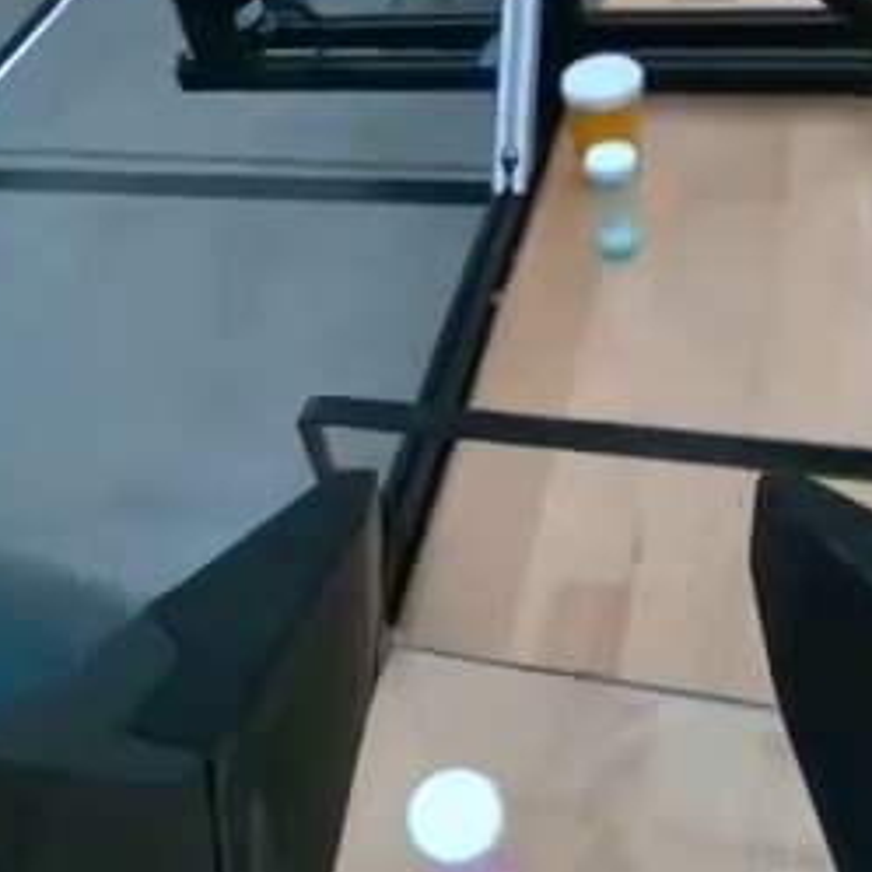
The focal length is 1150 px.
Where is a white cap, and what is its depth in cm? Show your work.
Position in the image: (457, 796)
Edge pixels: (407, 815), (502, 815)
Span in the image = 502 - 407 = 95 px
Real span ≈ 2.6 cm
Depth = focal length × real span / span in the image = 1150 × 2.6 / 95 = 31.5 cm
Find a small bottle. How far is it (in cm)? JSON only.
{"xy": [614, 159], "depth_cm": 59.5}
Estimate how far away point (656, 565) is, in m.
0.489
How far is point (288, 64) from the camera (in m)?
0.826
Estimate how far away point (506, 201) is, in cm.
68.3
